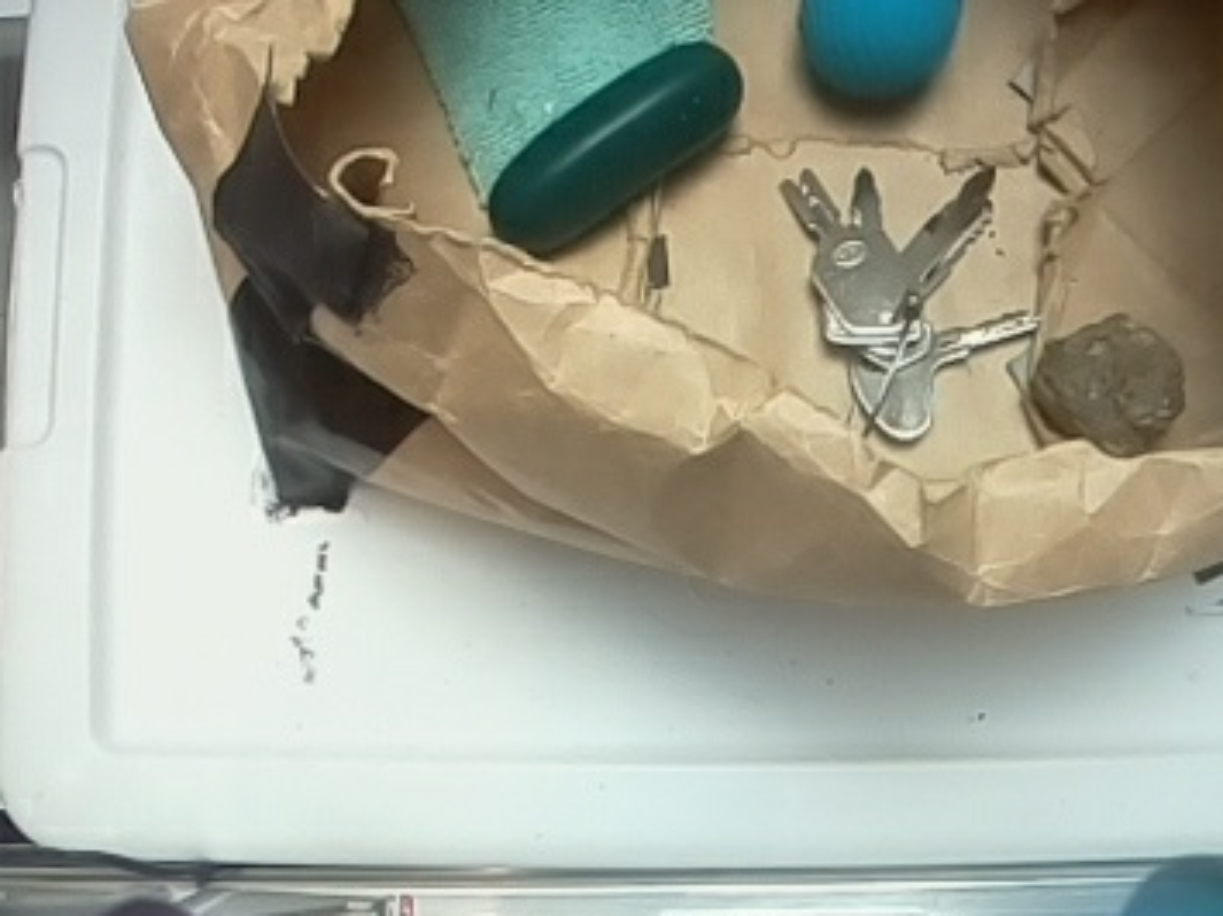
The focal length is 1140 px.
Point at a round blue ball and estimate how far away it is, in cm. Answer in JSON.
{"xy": [883, 15], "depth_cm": 26.0}
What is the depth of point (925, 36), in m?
0.262
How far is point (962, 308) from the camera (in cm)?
27.2
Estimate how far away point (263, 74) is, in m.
0.184
